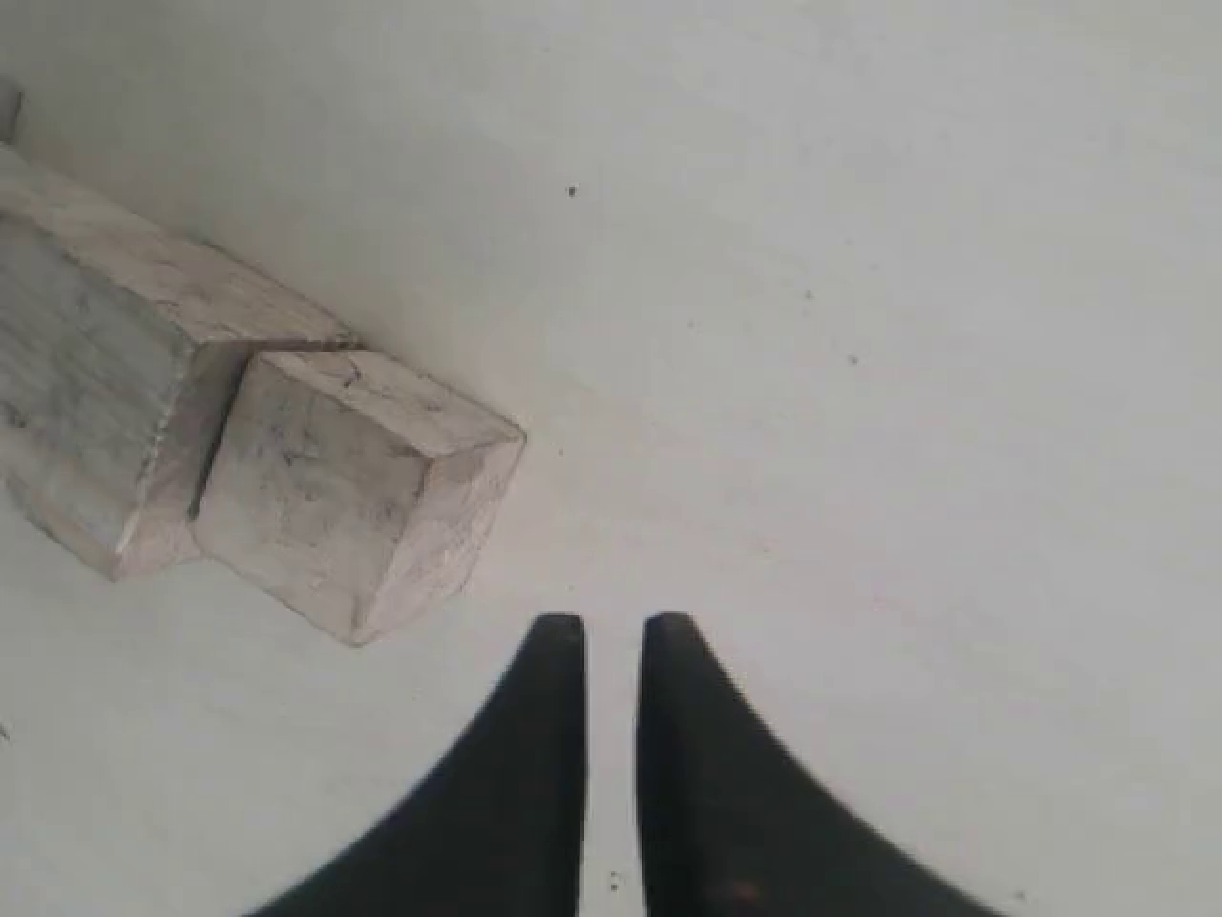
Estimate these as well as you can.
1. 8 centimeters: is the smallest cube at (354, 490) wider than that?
nope
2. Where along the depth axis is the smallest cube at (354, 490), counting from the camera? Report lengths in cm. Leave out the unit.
16.2
